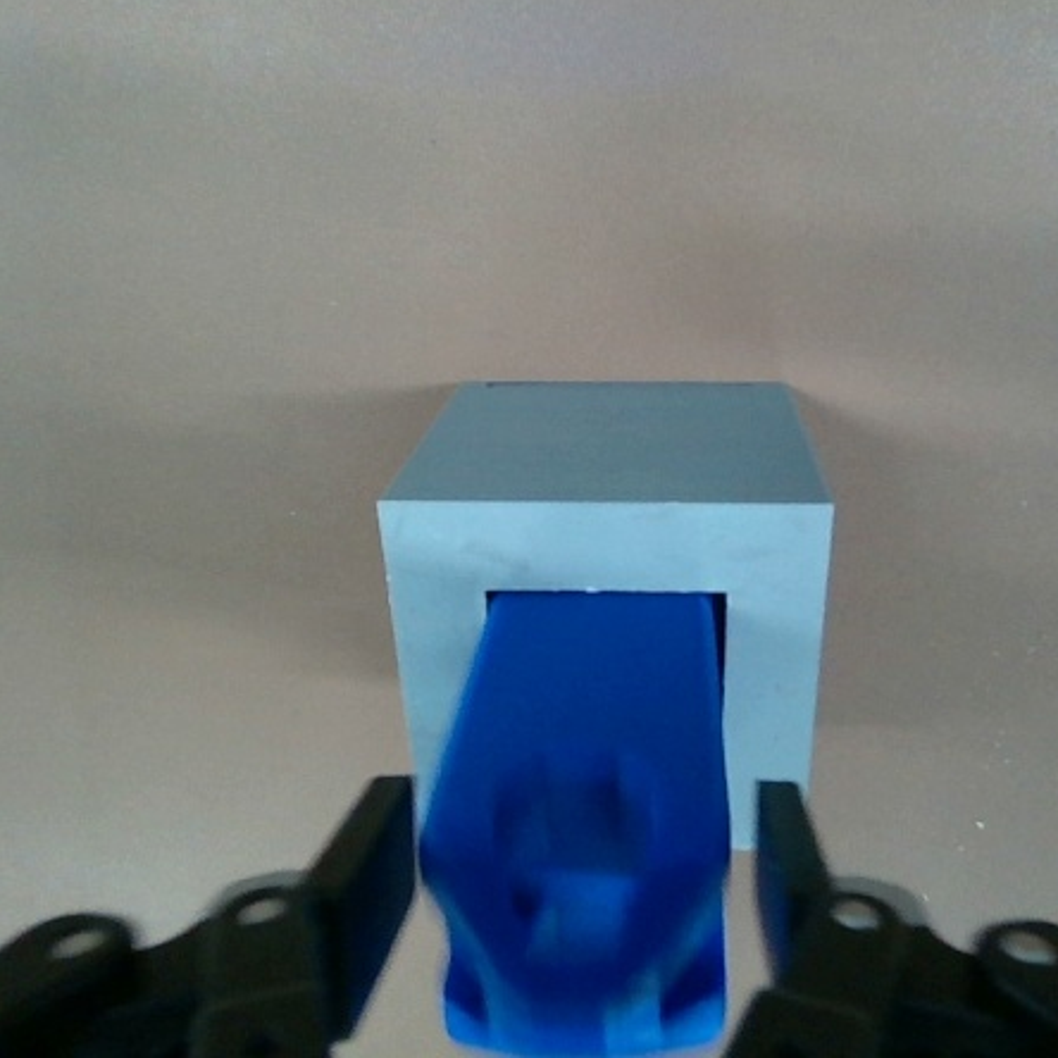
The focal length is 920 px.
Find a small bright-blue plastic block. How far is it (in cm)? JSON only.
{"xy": [575, 849], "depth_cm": 13.1}
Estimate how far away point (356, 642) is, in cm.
28.3
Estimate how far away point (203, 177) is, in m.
0.230
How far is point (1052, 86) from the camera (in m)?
0.220
